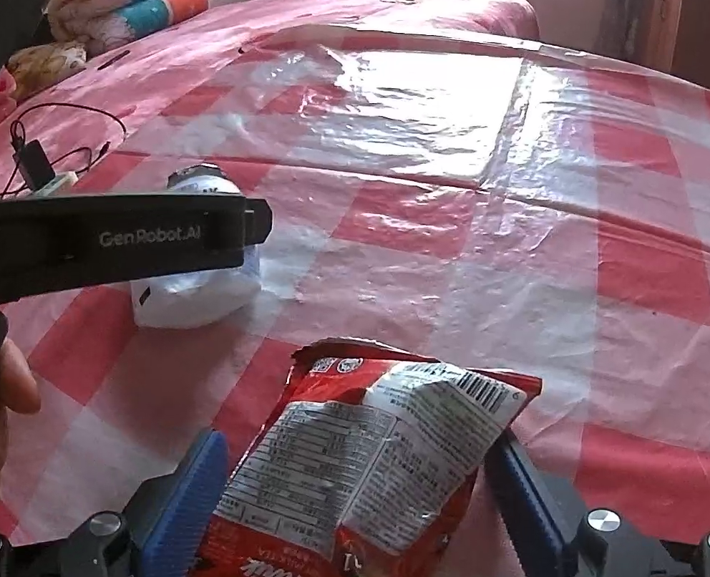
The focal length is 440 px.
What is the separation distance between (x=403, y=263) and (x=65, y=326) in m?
0.160

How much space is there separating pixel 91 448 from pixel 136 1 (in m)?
2.043

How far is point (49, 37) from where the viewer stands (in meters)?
1.446

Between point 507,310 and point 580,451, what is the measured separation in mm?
58

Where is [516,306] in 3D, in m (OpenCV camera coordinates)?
(0.059, 0.006, 0.154)

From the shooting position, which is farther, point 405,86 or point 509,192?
point 405,86

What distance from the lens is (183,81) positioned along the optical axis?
0.759 metres

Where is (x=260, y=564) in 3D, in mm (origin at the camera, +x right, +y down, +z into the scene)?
(-22, 62, 84)

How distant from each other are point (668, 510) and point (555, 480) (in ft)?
0.181

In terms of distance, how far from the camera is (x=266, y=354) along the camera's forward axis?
154 millimetres

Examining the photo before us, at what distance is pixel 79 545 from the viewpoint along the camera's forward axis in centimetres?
5.8

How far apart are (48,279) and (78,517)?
0.314 feet

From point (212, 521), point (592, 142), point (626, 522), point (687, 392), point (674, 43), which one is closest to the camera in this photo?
point (626, 522)

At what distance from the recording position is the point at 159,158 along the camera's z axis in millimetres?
273

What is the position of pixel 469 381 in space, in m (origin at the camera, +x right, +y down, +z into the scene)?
(0.028, 0.023, 0.104)

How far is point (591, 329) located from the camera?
14.2 centimetres

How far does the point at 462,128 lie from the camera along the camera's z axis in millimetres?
246

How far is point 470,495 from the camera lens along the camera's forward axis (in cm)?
10.1

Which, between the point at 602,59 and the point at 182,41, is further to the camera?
the point at 182,41

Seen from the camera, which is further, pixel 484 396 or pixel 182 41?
pixel 182 41

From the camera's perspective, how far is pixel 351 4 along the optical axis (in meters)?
1.133

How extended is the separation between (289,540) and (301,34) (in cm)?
46.1

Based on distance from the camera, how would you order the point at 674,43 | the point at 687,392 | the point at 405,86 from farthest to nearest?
the point at 674,43
the point at 405,86
the point at 687,392
